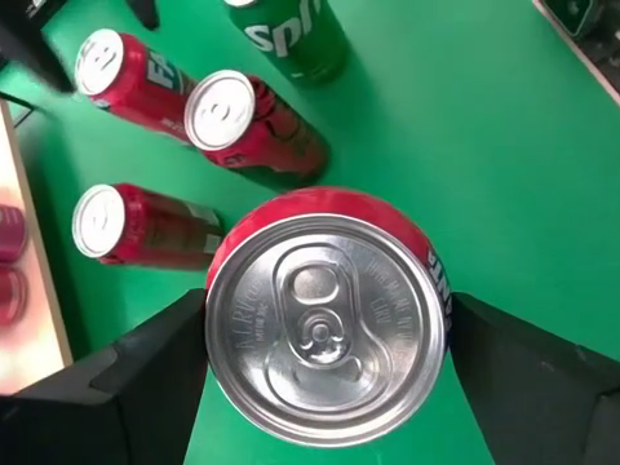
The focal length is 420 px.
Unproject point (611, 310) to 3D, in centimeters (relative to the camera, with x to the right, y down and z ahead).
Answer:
(19.6, 5.1, 27.8)

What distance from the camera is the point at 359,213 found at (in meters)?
0.092

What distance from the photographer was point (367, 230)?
0.091m

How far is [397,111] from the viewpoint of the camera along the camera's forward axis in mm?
352

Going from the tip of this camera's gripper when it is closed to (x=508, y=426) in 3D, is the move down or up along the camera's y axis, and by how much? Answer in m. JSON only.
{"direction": "down", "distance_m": 0.017}

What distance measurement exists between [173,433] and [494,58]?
34.7 centimetres

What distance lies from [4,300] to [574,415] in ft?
1.623

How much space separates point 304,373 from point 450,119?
29.1cm

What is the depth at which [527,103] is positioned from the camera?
315 millimetres

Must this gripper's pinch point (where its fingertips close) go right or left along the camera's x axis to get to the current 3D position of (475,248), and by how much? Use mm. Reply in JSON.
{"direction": "right", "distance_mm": 117}

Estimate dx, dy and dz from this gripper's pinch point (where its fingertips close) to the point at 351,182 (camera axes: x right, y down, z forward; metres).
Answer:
(0.030, -0.062, 0.249)

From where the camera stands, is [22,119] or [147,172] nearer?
[147,172]

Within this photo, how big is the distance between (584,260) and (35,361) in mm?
499

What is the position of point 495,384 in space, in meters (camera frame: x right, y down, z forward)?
(0.037, 0.031, 0.085)

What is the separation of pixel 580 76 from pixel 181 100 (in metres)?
0.315

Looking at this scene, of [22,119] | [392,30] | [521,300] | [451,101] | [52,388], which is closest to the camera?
[52,388]

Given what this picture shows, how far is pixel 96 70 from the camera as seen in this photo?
0.325 metres

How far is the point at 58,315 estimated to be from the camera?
425 mm

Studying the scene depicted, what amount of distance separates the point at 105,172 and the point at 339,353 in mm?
467

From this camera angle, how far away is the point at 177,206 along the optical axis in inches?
13.66

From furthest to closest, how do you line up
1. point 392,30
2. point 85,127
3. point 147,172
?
point 85,127, point 147,172, point 392,30

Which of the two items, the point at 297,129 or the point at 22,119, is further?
the point at 22,119

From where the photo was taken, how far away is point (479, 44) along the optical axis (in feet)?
1.094

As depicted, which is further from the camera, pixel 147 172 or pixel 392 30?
pixel 147 172

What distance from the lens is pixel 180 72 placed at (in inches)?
14.73

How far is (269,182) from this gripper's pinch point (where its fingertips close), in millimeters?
225

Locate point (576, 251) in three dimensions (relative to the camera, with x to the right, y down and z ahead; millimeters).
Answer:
(181, 13, 290)
